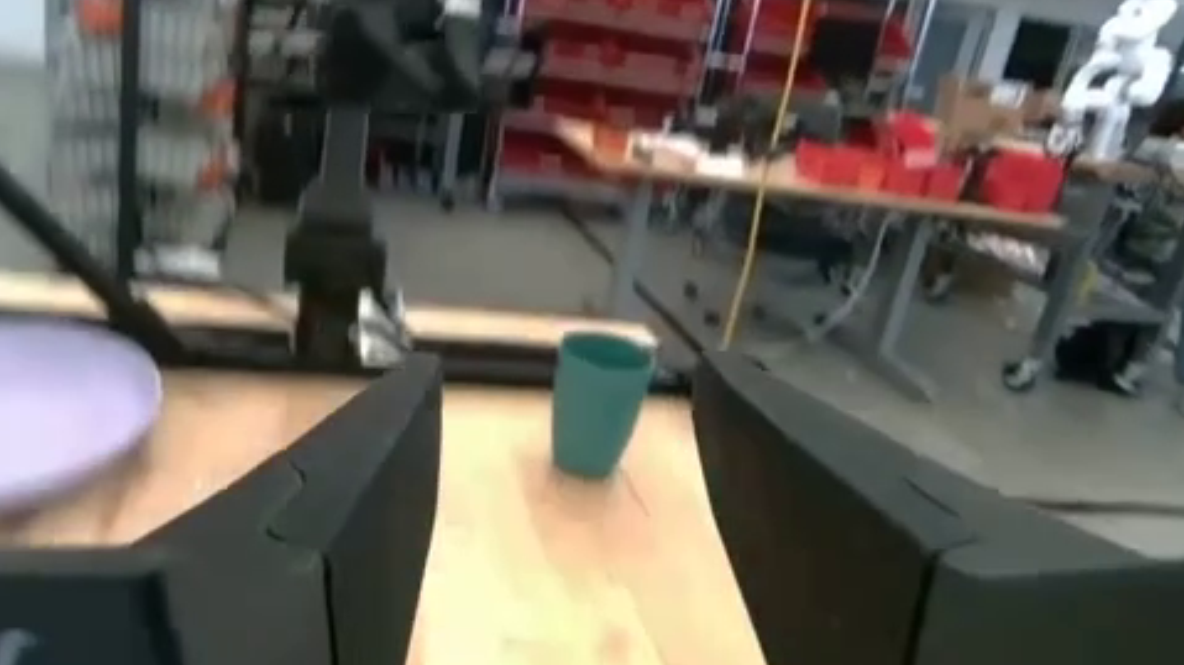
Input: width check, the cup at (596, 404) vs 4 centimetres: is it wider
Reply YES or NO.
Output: YES
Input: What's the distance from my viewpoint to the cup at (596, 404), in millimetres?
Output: Depth: 613 millimetres.
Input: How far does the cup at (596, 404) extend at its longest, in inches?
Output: close to 4.6 inches
